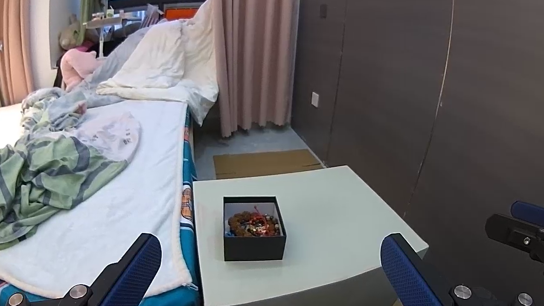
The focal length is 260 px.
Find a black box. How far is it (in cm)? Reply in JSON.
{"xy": [237, 248], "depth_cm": 41.7}
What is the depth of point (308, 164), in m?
1.707
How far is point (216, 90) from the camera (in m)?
1.677
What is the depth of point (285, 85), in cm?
201.4
